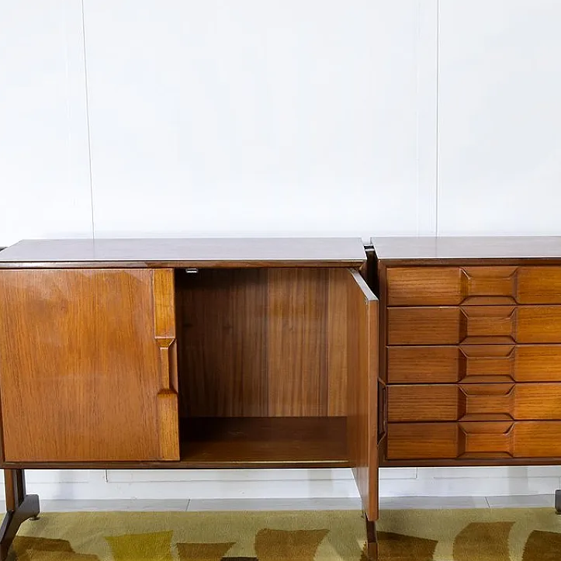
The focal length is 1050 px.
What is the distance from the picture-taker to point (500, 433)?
2.75m

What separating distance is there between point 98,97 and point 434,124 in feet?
3.23

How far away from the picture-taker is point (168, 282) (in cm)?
267

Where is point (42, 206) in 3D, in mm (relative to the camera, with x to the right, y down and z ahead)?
(-707, -217, 3153)

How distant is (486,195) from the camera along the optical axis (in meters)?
3.11

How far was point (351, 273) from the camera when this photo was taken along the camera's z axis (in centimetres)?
273

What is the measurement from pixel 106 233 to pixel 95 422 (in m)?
0.65

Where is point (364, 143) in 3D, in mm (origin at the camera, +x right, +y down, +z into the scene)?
(247, -403, 3104)

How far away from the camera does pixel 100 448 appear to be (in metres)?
2.77

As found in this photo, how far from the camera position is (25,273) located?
2.69 meters

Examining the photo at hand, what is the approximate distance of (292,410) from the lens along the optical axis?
10.2ft

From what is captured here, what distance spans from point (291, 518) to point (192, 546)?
326 mm

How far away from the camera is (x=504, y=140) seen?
10.1ft

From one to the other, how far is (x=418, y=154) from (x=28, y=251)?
1.15 m

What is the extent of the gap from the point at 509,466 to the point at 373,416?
0.81 meters

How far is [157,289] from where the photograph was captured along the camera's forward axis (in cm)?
267

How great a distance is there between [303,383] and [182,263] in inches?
25.3

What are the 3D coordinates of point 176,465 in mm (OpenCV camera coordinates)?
(-277, 493, 2777)
